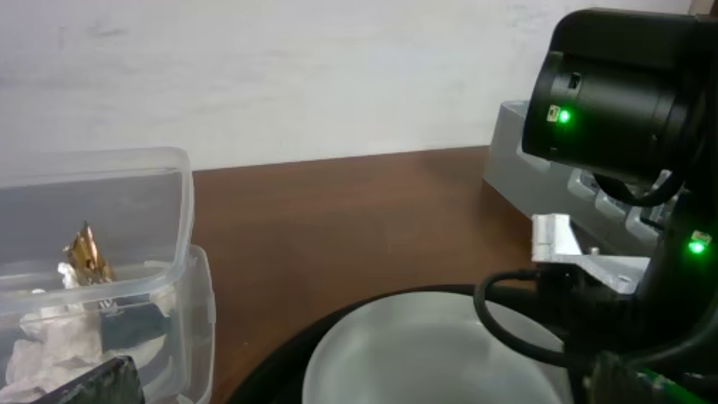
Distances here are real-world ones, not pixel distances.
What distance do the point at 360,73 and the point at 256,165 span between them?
7.40 inches

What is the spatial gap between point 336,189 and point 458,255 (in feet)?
0.609

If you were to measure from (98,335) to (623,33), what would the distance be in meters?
0.277

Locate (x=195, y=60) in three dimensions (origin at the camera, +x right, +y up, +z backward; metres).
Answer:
(-0.193, 0.167, -0.555)

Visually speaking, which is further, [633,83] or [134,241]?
[134,241]

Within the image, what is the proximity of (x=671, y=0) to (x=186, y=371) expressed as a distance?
88.9cm

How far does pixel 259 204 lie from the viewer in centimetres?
53.7

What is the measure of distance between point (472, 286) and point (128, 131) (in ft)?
1.447

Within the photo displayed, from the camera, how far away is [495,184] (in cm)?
59.6

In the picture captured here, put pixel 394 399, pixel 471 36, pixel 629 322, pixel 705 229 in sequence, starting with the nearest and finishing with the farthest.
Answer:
pixel 705 229 < pixel 629 322 < pixel 394 399 < pixel 471 36

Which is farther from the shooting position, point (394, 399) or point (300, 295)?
point (300, 295)

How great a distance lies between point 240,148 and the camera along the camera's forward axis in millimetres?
620

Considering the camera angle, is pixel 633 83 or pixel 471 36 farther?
pixel 471 36

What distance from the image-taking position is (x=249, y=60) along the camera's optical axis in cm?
57.5

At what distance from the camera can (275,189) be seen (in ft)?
1.866

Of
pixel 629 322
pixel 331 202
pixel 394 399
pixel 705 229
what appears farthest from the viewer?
pixel 331 202

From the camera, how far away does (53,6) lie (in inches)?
19.21

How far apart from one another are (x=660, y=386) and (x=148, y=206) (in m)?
0.399

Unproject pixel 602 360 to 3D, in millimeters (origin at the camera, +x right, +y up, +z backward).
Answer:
(49, -32, -90)

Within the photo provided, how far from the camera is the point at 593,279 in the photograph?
0.832ft

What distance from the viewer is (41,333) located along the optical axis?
0.224 metres

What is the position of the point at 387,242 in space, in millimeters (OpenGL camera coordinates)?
(30, -42, -477)

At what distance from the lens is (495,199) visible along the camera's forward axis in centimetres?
57.3
